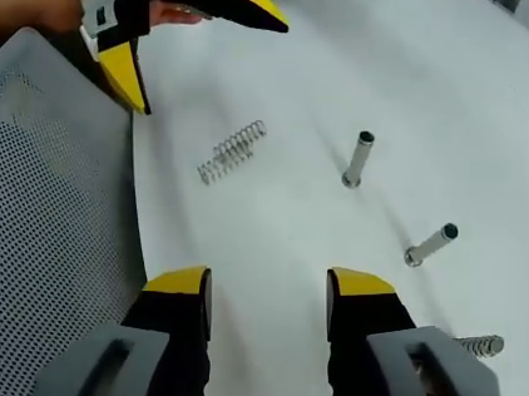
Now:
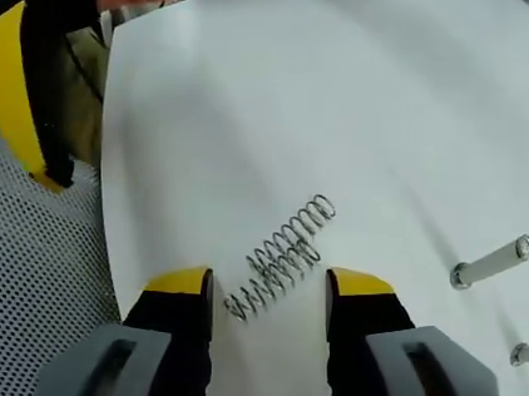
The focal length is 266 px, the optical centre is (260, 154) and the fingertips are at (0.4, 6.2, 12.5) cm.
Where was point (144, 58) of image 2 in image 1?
[171, 57]
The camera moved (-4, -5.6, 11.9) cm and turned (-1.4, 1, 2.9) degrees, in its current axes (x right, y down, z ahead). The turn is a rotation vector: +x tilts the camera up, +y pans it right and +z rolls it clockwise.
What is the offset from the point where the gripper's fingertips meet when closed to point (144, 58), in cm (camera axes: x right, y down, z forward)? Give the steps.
Match in image 1: (171, 57)
Lens distortion: too large to triangulate
Depth ~ 26.4 cm
Right of the camera ~ -12.9 cm
Down from the camera ~ -10.8 cm
Offset = (right, down, depth) - fingertips = (-12.9, -10.8, 26.4) - (0.4, 6.2, 12.5) = (-13.3, -17.0, 13.9) cm
Between the fingers? no
